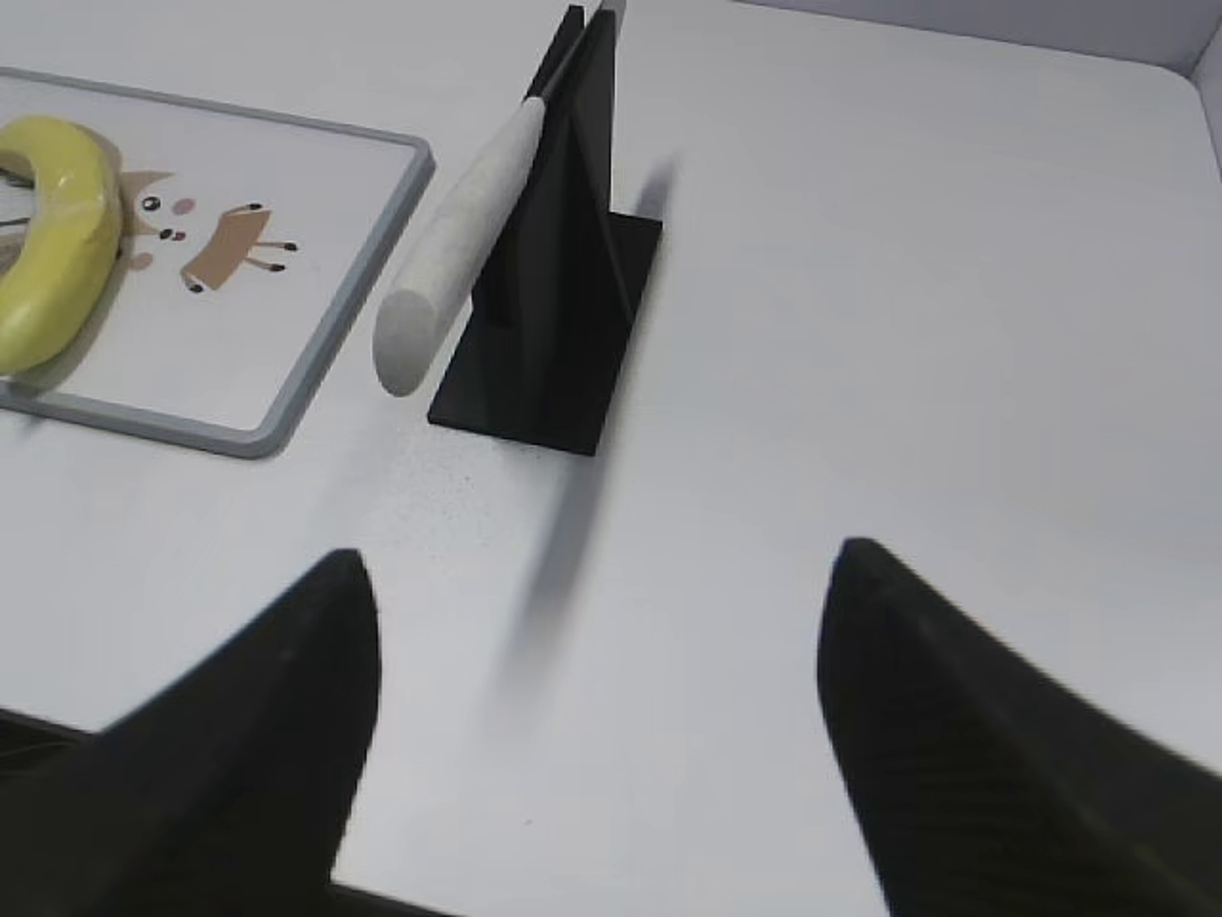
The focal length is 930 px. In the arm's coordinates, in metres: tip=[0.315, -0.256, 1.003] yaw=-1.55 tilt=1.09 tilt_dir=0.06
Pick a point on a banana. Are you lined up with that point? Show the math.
Banana: pixel (52, 285)
Spot straight below the gripper: below the image
Gap right in the image ≈ -0.249 m
Gap up in the image ≈ 0.253 m
Image right, in the arm's axes = (cos(yaw), sin(yaw)) = (cos(-1.55), sin(-1.55)) = (0.021, -1.000)
Image up, in the arm's axes = (-sin(yaw), cos(yaw)) = (1.000, 0.021)
Move = gap right * image right + gap up * image up = -0.249 * (0.021, -1.000) + 0.253 * (1.000, 0.021) = (0.248, 0.254) m
Target = tip + move = (0.315, -0.256) + (0.248, 0.254) = (0.563, -0.002) m
Length of the move = sqrt(0.248^2 + 0.254^2) = 0.355 m
Lined up (within 0.02 m)? 0.355 >= 0.02, so no
